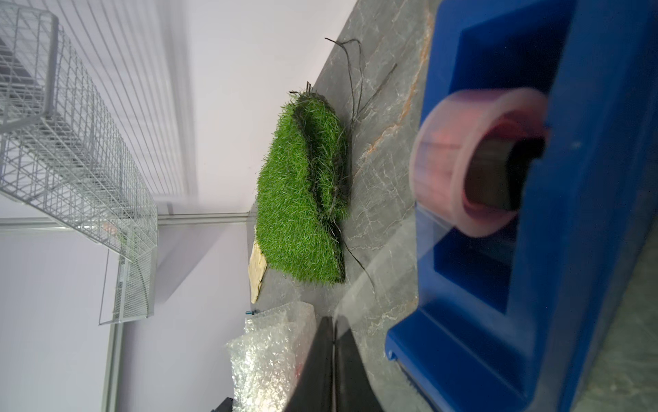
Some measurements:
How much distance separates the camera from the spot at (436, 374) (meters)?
0.090 m
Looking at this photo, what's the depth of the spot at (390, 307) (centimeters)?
19.9 cm
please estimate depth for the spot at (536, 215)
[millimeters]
61 mm
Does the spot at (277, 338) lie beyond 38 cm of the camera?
No
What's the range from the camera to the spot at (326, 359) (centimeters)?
7.0 cm
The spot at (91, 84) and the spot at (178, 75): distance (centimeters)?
10.2 cm
